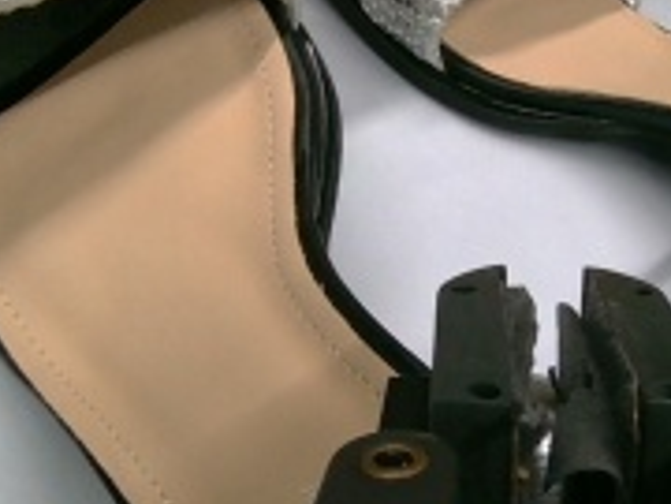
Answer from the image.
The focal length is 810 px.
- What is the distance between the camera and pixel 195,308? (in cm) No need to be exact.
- In this image, the depth of pixel 195,308 is roughly 15 centimeters.
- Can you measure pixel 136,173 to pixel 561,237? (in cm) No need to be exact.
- A string stretched from pixel 136,173 to pixel 561,237 would measure 12 centimeters.
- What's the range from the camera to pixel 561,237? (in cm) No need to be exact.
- Relative to the camera, pixel 561,237 sits at a depth of 22 centimeters.
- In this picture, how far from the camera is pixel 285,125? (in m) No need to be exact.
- Pixel 285,125 lies at roughly 0.16 meters from the camera.
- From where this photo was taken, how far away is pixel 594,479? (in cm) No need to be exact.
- In this image, the depth of pixel 594,479 is roughly 8 centimeters.
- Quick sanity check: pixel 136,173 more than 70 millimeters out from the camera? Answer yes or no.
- Yes
